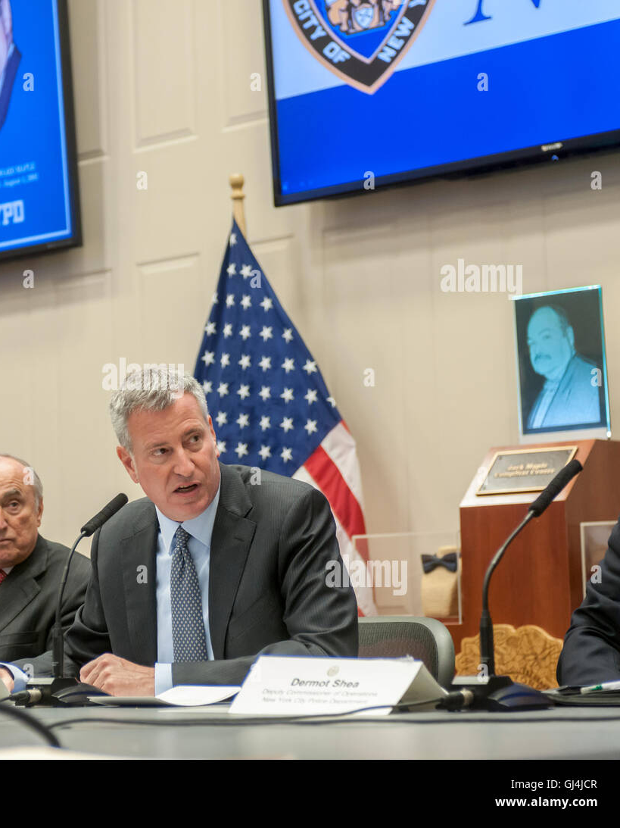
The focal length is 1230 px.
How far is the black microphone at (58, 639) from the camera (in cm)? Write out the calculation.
Edge pixels: (120, 492), (42, 704)
Real size across the line of sight ≈ 41.4 cm
Size in pixels = sqrt((120 - 42)^2 + (704 - 492)^2) = 226 px
Depth = focal length * real size / size in pixels = 1230 * 41.4 / 226 = 225.3 cm
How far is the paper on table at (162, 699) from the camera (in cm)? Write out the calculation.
Edge pixels: (89, 696), (235, 696)
Real size across the line of sight ≈ 22.7 cm
Size in pixels = 235 - 89 = 146 px
Depth = focal length * real size / size in pixels = 1230 * 22.7 / 146 = 191.2 cm
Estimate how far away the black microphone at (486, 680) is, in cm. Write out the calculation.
Edge pixels: (571, 459), (539, 709)
Real size across the line of sight ≈ 36.3 cm
Size in pixels = sqrt((571 - 539)^2 + (709 - 459)^2) = 252 px
Depth = focal length * real size / size in pixels = 1230 * 36.3 / 252 = 177.2 cm
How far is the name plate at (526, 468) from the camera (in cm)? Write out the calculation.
Edge pixels: (476, 493), (576, 447)
Real size across the line of sight ≈ 30.2 cm
Size in pixels = sqrt((576 - 476)^2 + (493 - 447)^2) = 110 px
Depth = focal length * real size / size in pixels = 1230 * 30.2 / 110 = 337.7 cm
